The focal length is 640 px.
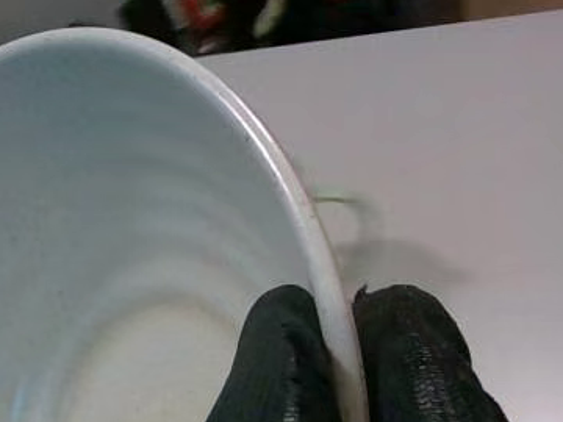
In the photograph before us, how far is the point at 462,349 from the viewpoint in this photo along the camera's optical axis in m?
0.076

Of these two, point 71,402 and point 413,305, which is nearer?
point 413,305

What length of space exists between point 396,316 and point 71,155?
0.090 m

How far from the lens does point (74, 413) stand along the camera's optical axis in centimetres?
15.4

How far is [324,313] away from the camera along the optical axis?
0.077m

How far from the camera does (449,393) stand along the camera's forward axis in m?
0.064

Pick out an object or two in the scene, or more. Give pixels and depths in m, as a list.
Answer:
- bowl (28, 327): 0.159 m

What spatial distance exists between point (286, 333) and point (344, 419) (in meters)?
0.012

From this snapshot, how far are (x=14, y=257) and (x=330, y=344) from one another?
0.106 m

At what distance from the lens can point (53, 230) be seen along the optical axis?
15.1cm

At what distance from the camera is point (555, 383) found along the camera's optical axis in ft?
0.818

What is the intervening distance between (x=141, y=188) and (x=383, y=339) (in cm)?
7.8

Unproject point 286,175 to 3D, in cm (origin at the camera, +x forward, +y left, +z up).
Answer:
(8.7, -0.1, 0.5)

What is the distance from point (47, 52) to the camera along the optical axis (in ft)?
0.404

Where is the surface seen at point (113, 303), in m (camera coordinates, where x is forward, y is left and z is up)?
(0.152, 0.040, -0.023)

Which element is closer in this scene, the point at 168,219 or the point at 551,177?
the point at 168,219

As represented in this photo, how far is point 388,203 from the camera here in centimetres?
38.5

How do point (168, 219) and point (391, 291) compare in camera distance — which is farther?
point (168, 219)
